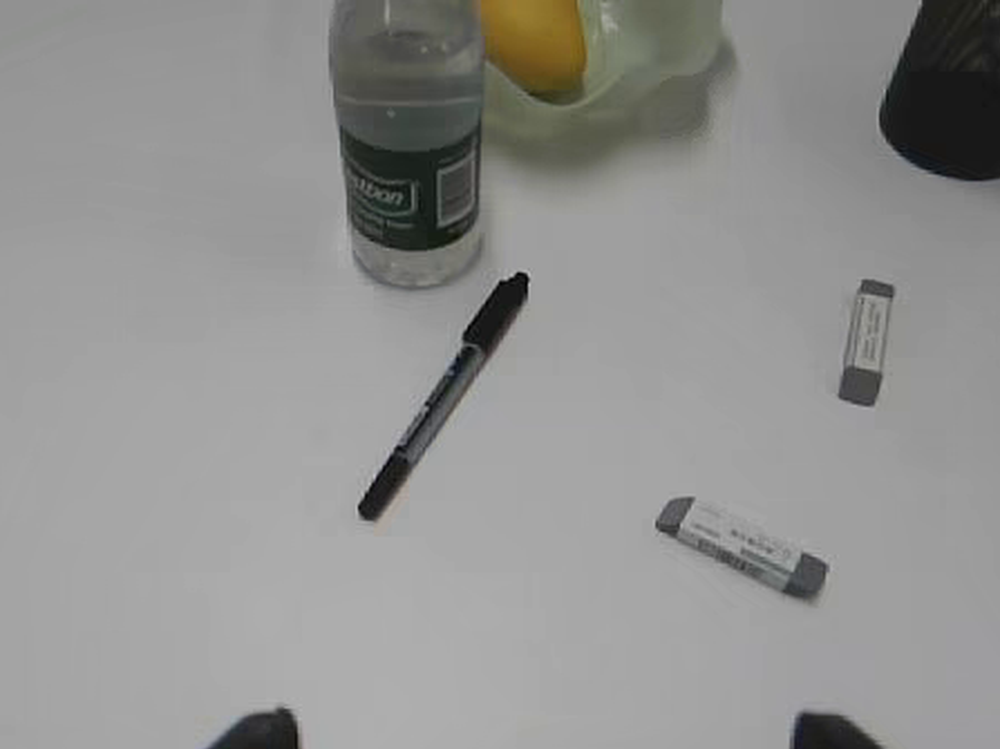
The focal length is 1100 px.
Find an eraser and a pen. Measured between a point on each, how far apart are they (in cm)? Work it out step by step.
Eraser: at (741, 546), depth ≈ 41.3 cm
Pen: at (446, 396), depth ≈ 44.7 cm
Difference across the image ≈ 12.8 cm
Depth difference = 44.7 - 41.3 = 3.4 cm
Total distance = sqrt(difference across the image^2 + depth difference^2) = sqrt(12.8^2 + 3.4^2) = 13.2 cm
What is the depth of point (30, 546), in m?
0.407
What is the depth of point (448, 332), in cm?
47.6
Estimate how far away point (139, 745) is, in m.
0.368
